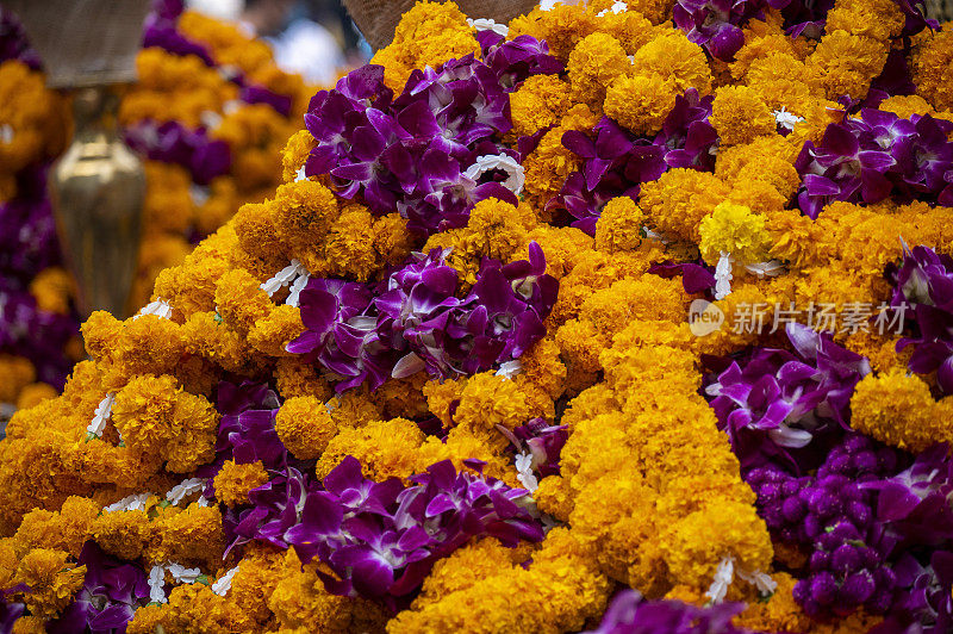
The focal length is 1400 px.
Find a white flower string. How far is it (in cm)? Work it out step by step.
Pixel: (729, 577)
Edges: (712, 580), (777, 582)
Apparent span = √((777 − 712)² + (582 − 580)²) = 65 px
True span ≈ 3.7 cm
Depth = focal length × true span ÷ apparent span = 1400 × 3.7 ÷ 65 = 79.7 cm
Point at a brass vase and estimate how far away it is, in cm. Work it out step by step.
Pixel: (99, 203)
Edges: (94, 86), (104, 308)
Apparent span = √((104 − 94)² + (308 − 86)²) = 222 px
True span ≈ 23.7 cm
Depth = focal length × true span ÷ apparent span = 1400 × 23.7 ÷ 222 = 149.5 cm
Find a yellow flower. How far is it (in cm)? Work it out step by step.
Pixel: (734, 234)
Edges: (699, 230), (767, 238)
Apparent span = √((767 − 699)² + (238 − 230)²) = 68 px
True span ≈ 4.6 cm
Depth = focal length × true span ÷ apparent span = 1400 × 4.6 ÷ 68 = 94.7 cm
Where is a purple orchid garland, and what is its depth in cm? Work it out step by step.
Pixel: (425, 321)
Edges: (287, 347), (554, 299)
Apparent span = √((554 − 287)² + (347 − 299)²) = 271 px
True span ≈ 19.1 cm
Depth = focal length × true span ÷ apparent span = 1400 × 19.1 ÷ 271 = 98.7 cm
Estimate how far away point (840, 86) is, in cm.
106.3
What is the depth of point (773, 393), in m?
0.886
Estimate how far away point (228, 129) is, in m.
1.960
